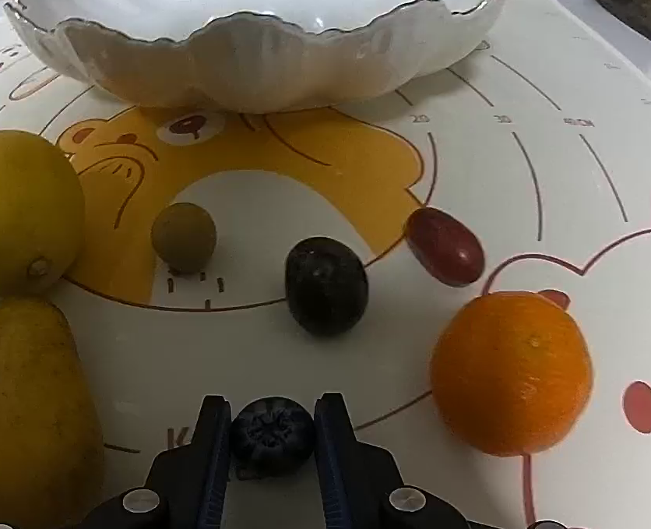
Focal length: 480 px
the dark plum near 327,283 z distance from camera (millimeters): 137
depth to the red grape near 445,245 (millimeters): 158
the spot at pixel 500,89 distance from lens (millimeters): 260
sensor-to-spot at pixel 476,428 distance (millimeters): 115
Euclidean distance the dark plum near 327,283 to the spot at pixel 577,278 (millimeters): 106
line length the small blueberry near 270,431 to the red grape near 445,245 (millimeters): 85
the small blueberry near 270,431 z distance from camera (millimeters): 112
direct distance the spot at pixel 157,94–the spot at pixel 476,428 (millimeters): 166
